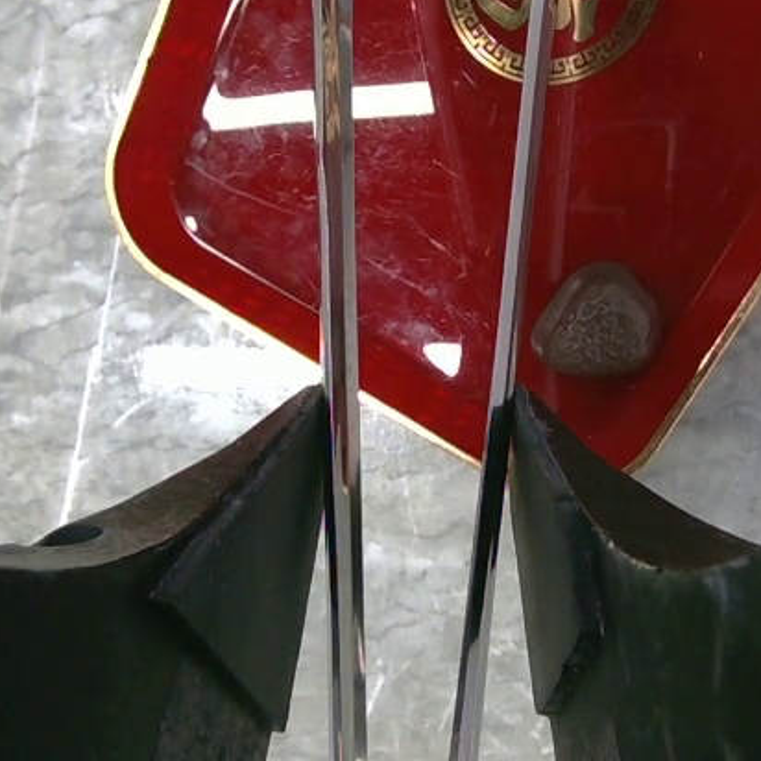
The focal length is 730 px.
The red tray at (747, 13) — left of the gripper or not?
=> No.
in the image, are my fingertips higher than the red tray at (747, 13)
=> No.
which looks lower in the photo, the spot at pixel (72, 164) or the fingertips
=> The fingertips.
